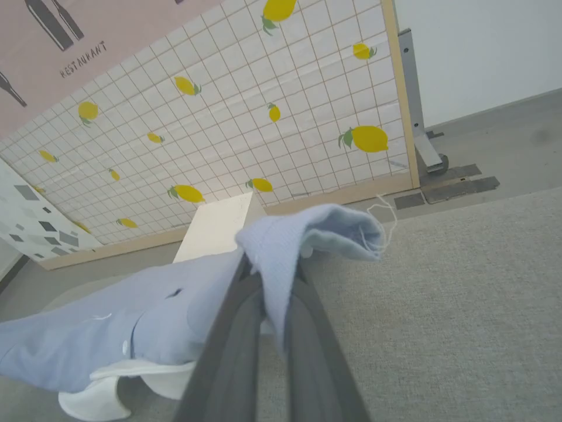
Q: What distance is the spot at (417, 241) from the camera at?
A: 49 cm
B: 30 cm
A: B: 30 cm
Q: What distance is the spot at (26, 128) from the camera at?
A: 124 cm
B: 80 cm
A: B: 80 cm
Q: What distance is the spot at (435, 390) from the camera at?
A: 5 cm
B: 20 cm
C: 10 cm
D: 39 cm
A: B: 20 cm
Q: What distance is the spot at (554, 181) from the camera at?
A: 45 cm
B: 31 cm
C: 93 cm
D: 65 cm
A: D: 65 cm
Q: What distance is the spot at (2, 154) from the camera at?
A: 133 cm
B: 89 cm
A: B: 89 cm
